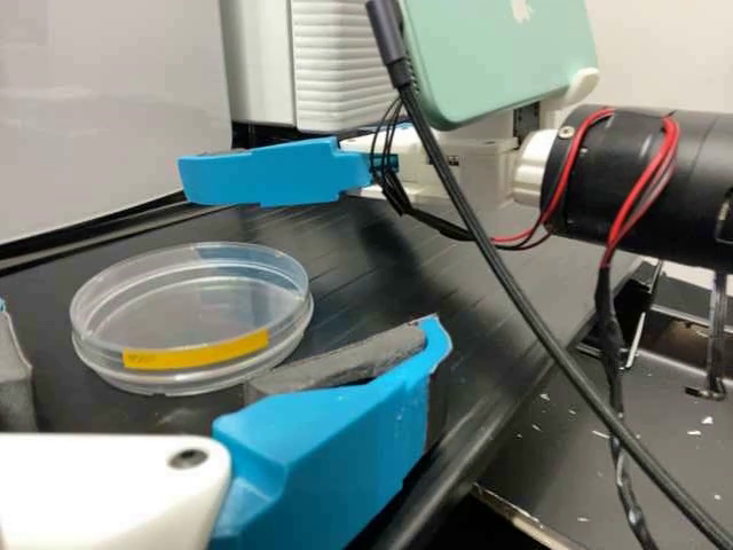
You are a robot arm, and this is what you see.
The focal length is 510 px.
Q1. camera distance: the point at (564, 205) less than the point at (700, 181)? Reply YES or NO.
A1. NO

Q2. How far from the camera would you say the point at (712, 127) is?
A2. 209mm

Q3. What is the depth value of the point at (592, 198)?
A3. 227mm

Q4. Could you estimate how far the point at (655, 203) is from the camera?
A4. 212mm

